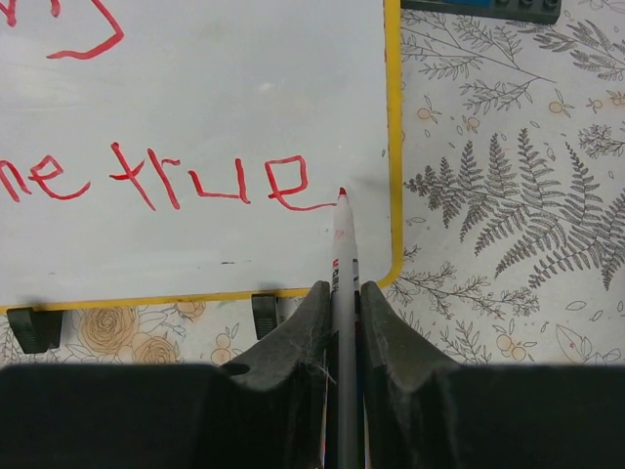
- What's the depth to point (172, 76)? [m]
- 0.172 metres
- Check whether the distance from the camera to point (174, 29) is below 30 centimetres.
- Yes
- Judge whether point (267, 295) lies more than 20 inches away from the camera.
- No
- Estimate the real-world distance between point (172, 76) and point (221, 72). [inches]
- 0.8 inches
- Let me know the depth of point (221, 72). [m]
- 0.169 metres
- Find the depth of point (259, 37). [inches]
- 6.3 inches
